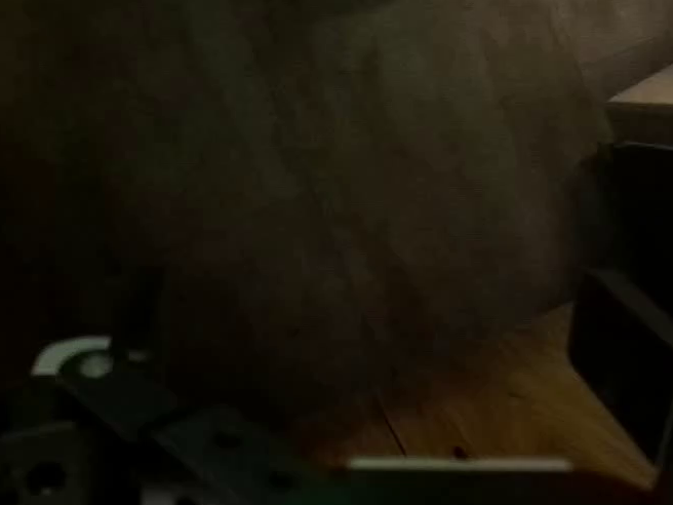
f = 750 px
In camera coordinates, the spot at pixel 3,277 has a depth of three feet.
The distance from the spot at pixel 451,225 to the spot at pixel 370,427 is one foot.
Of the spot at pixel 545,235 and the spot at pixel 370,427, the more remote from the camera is the spot at pixel 545,235.
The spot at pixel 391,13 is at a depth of four feet.
